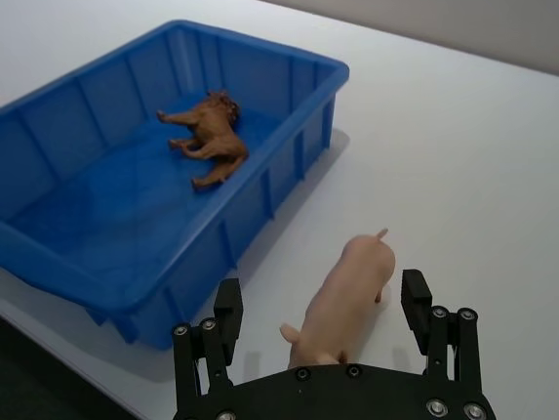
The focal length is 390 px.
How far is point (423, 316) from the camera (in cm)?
15.3
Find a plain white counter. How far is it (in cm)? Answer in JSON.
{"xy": [488, 147], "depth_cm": 35.2}
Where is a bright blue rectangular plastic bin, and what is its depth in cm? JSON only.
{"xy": [264, 46], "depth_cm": 32.4}
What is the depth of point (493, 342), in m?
0.23
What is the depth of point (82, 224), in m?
0.27
